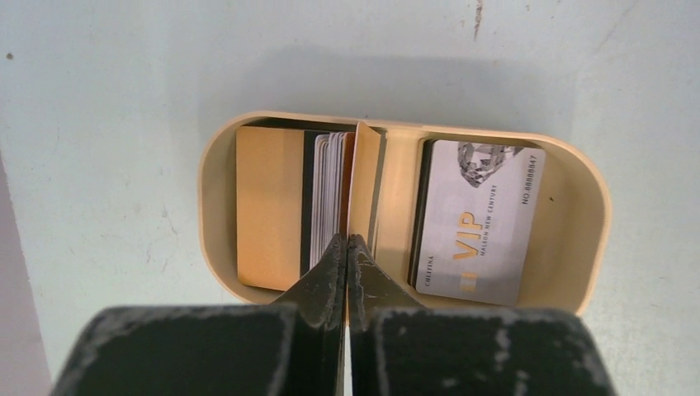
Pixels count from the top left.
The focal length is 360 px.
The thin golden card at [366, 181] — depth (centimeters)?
The thin golden card at [366, 181] sits about 17.2 cm away.
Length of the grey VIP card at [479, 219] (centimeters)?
That's around 8.0 cm.
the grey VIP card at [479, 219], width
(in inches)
Roughly 2.1 in.
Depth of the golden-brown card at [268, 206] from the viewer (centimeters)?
The golden-brown card at [268, 206] sits about 18.0 cm away.
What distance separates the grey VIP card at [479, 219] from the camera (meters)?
Maybe 0.176 m.
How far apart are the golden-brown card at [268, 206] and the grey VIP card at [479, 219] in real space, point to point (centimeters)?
About 10.6 cm.
